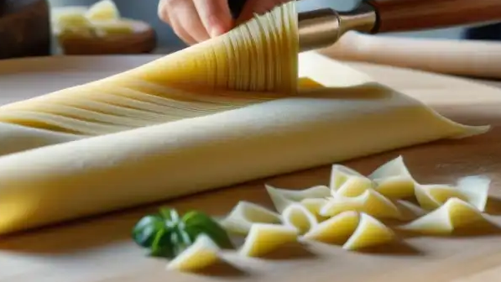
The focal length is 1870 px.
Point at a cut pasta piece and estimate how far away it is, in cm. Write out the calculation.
Position in the image: (446, 218)
Edges: (402, 228), (478, 210)
Size in the image = sqrt((478 - 402)**2 + (228 - 210)**2) = 78 px
Real size ~ 4.6 cm
Distance = focal length * real size / size in the image = 1870 * 4.6 / 78 = 110.3 cm
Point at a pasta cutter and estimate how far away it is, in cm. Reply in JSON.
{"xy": [409, 9], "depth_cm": 137.0}
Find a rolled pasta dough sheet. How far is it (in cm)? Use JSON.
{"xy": [169, 152], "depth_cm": 114.5}
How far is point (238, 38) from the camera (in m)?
1.286
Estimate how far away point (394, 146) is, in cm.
124.8
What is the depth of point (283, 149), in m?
1.191
